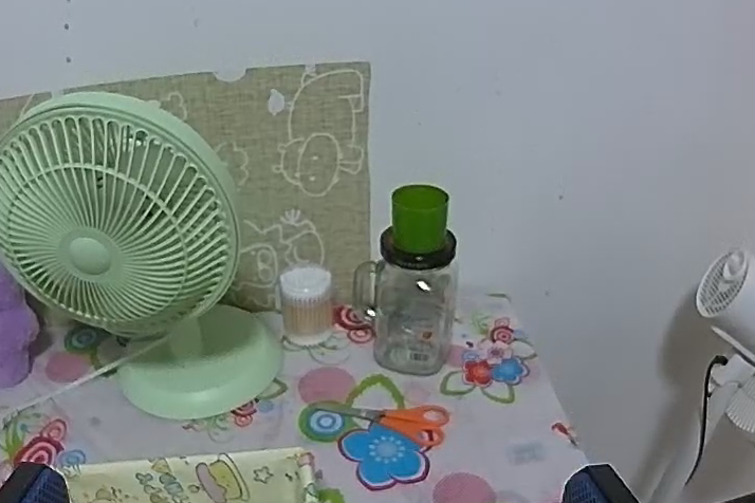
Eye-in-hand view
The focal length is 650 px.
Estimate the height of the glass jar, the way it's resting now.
It's 13.3 cm tall.

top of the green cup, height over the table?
It reaches 18.5 cm.

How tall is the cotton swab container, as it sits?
It stands 7.3 cm high.

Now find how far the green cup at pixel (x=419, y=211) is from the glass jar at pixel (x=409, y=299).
Just about 8.9 cm.

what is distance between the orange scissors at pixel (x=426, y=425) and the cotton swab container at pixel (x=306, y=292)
Roughly 18.4 cm.

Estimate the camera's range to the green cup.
Somewhere near 56.2 cm.

